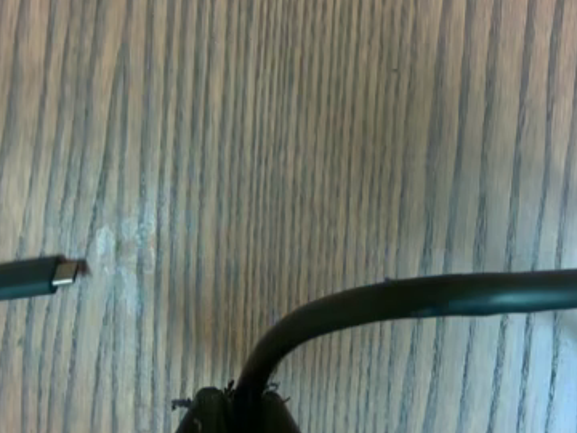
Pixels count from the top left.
[request] Compute the depth of the point at column 100, row 257 in camera coordinates. Answer in a sentence.
[reply] It's about 6.4 inches away.
[request] Quick one: depth of the point at column 36, row 360? Answer in a sentence.
[reply] The point at column 36, row 360 sits about 6.4 inches away.
[request] Depth to the point at column 53, row 165, please. Tell me briefly.
[reply] Somewhere near 6.3 inches.
[request] What is the distance between the camera and the point at column 74, row 137? Tell me briefly.
[reply] 6.3 inches.
[request] Is the separation between the point at column 321, row 201 and the camera under 5 inches?
[reply] No
[request] Depth estimate for the point at column 13, row 289, please. Tell me briefly.
[reply] 6.1 inches or so.
[request] How far away does the point at column 521, row 408 sit from the point where this was shot? Tell me briefly.
[reply] Roughly 6.6 inches.
